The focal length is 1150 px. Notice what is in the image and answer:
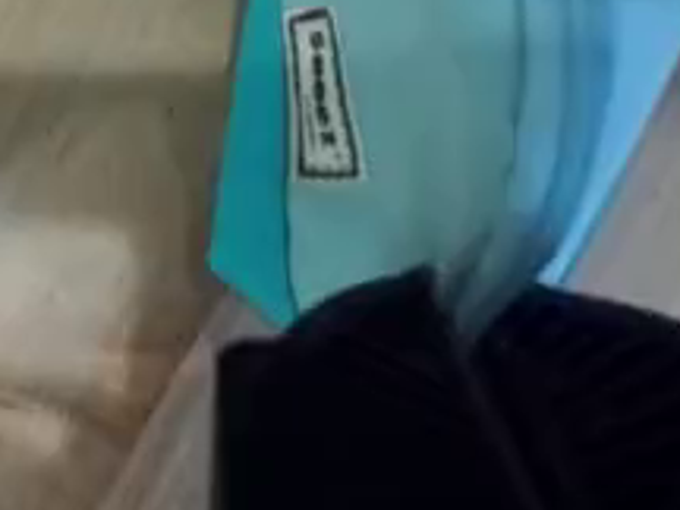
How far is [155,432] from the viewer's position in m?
0.256

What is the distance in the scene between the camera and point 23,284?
0.249 metres

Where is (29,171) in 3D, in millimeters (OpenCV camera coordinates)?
(-69, -19, 249)

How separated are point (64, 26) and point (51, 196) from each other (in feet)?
0.126

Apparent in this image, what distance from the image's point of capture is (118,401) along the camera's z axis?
0.254 metres

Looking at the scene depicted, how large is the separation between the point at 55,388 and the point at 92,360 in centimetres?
1.0

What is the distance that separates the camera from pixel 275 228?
24.6 cm

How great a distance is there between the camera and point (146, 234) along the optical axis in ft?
0.836

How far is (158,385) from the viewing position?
0.256 metres

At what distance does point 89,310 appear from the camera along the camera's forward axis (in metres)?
0.252

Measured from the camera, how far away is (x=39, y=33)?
249mm

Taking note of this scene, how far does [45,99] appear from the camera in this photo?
0.250 metres

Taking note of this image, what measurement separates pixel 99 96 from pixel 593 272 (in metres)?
0.122

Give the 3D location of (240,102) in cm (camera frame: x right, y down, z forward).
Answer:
(-2.2, -3.4, 25.3)

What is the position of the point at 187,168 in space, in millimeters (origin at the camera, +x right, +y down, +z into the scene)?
(-35, -20, 257)

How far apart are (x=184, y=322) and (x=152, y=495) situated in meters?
0.039
